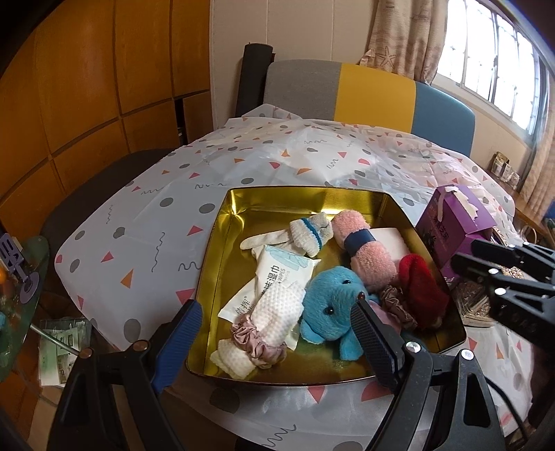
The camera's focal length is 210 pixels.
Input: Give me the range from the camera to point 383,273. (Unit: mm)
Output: Approximately 224 mm.
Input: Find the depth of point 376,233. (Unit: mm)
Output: It's roughly 296 mm from the lens.
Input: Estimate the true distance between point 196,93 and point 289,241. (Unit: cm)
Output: About 136.3 cm, straight-line.
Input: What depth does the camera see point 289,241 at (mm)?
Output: Roughly 277 mm.
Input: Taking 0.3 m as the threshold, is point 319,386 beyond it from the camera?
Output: No.
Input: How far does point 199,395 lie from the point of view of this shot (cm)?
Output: Depth: 16.4 cm.
